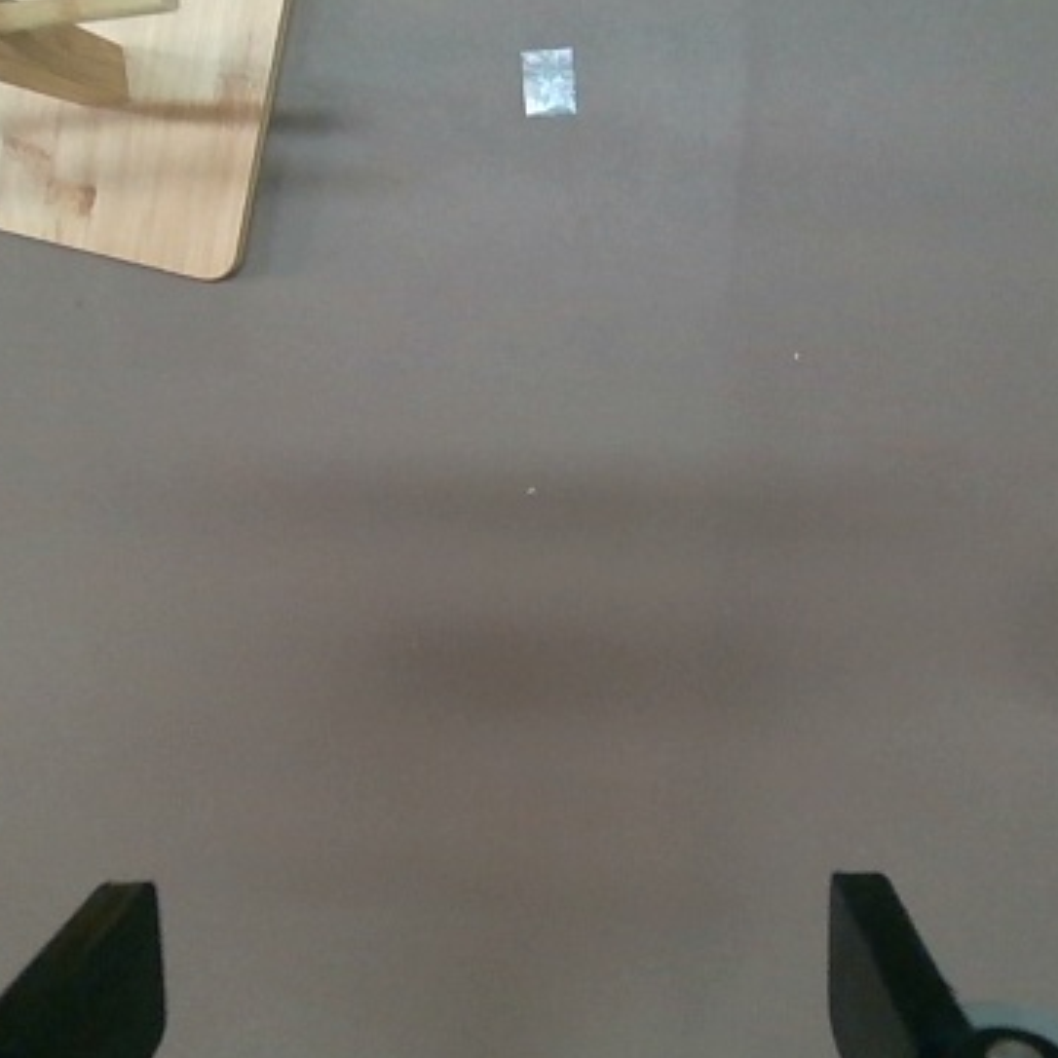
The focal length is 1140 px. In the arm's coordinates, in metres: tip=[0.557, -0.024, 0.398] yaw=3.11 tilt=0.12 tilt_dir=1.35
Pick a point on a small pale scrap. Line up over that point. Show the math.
Small pale scrap: at (547, 65)
Where the gripper would land: (570, 432)
Offset right in the picture ≈ -0.006 m
Offset up in the picture ≈ 0.174 m
Picture right, in the arm's axes = (cos(yaw), sin(yaw)) = (cos(3.11), sin(3.11)) = (-1.000, 0.032)
Picture up, in the arm's axes = (-sin(yaw), cos(yaw)) = (-0.032, -1.000)
Move = offset right × picture right + offset up × picture up = -0.006 × (-1.000, 0.032) + 0.174 × (-0.032, -1.000) = (0.000, -0.174) m
New position = tip + move = (0.557, -0.024) + (0.000, -0.174) = (0.557, -0.198) m
Length of the move = √(0.000² + (-0.174)²) = 0.174 m
Already lined up (within 0.02 m)? 0.174 ≥ 0.02, so no
